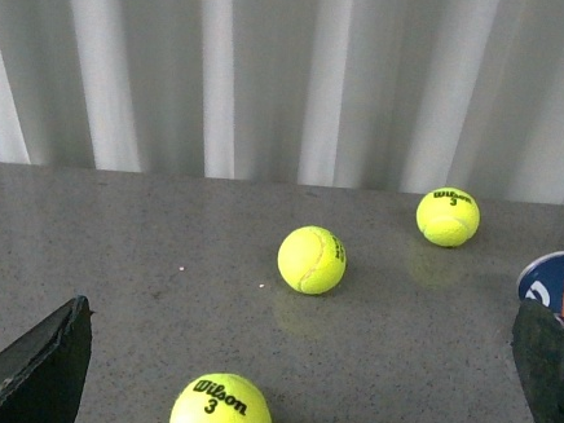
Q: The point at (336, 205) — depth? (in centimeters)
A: 68.6
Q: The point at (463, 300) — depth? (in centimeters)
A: 53.7
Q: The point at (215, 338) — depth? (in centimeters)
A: 45.9
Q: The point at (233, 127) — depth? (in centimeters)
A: 66.7
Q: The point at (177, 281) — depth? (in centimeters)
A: 52.1
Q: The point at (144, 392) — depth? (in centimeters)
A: 40.1
